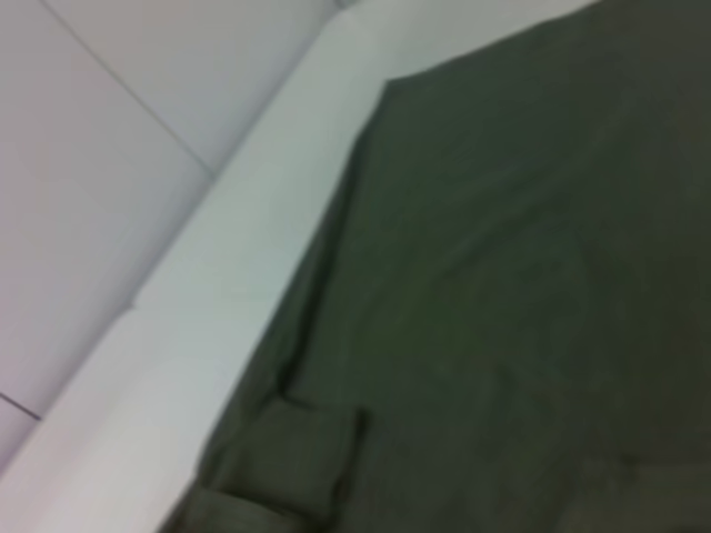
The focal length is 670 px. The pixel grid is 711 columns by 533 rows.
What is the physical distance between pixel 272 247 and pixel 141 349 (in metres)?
0.184

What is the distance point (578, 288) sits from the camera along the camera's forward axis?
0.388 metres

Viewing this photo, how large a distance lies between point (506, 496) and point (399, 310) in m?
0.177

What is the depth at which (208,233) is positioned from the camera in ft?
2.722

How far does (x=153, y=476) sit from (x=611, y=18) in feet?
1.739

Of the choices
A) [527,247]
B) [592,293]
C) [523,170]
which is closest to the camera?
[592,293]

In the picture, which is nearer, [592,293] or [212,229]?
[592,293]

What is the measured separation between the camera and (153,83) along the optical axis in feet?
2.943

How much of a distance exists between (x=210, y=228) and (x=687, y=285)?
608 millimetres

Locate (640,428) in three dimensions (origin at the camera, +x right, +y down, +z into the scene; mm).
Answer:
(126, 72, 307)

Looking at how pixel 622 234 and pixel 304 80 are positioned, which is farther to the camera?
pixel 304 80

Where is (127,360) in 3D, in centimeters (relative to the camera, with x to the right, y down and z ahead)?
(-25.1, 9.7, 72.7)

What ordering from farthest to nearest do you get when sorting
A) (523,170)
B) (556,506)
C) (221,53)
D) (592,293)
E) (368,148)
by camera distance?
(221,53)
(368,148)
(523,170)
(592,293)
(556,506)

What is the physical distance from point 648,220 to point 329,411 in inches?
9.08

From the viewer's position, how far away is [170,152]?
35.91 inches

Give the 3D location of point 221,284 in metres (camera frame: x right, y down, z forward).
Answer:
(-0.147, 0.016, 0.706)

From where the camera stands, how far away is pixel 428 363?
0.422 metres

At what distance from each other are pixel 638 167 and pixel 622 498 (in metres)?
0.221

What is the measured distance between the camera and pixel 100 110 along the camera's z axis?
844 millimetres

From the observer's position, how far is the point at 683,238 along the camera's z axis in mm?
367

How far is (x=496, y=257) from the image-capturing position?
452 mm

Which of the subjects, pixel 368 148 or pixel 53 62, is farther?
pixel 53 62

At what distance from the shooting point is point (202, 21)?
952 mm
